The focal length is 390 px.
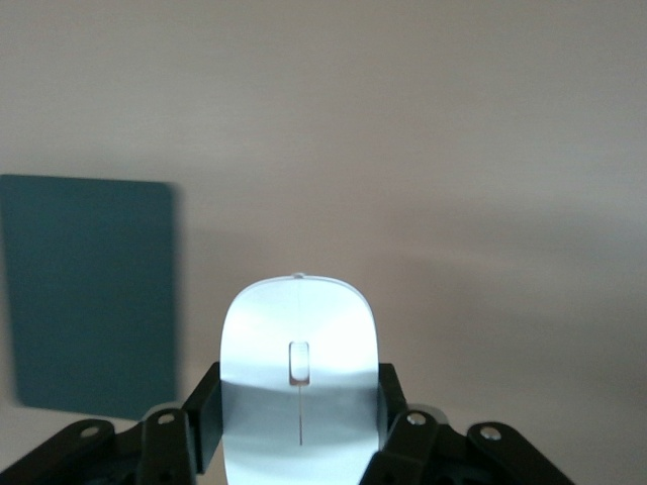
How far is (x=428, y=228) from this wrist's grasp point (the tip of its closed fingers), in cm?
16.3

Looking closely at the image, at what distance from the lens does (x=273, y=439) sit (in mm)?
143

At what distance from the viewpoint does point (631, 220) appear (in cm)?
26.6

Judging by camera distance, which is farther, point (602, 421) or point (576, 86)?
point (602, 421)

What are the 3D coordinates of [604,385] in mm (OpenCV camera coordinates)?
(205, 103, 288)

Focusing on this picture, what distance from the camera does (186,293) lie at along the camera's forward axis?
31.1 cm

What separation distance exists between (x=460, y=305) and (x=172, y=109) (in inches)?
10.14

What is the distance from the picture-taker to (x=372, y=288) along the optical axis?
11.60 inches

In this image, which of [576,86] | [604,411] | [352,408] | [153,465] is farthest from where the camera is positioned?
[604,411]

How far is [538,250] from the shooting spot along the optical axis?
10.87 inches

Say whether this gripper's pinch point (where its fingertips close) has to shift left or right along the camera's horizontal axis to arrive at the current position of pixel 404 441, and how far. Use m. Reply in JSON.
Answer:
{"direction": "right", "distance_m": 0.031}

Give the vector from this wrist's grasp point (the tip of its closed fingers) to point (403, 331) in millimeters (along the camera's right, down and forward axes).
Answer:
(69, 2, 133)

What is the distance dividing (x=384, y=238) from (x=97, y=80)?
244 millimetres

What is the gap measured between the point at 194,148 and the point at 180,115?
0.025 m

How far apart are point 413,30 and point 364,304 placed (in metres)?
0.208

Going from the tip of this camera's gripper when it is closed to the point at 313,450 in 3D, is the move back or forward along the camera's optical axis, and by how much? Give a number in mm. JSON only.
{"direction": "back", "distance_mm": 20}

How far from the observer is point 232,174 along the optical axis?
291 mm

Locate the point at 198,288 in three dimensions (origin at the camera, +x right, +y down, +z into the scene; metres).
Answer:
(-0.101, 0.033, 0.309)

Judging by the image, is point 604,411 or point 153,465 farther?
point 604,411

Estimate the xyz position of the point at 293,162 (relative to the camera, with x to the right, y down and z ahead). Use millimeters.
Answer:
(-24, -61, 285)

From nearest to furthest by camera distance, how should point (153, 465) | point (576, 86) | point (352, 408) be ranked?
point (153, 465)
point (352, 408)
point (576, 86)

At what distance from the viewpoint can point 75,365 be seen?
0.334 meters

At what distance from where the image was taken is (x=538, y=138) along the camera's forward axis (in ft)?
0.865

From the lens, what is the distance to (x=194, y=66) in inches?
11.04

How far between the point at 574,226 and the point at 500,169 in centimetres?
6.6

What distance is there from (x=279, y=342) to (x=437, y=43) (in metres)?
0.227

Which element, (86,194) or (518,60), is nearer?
(518,60)
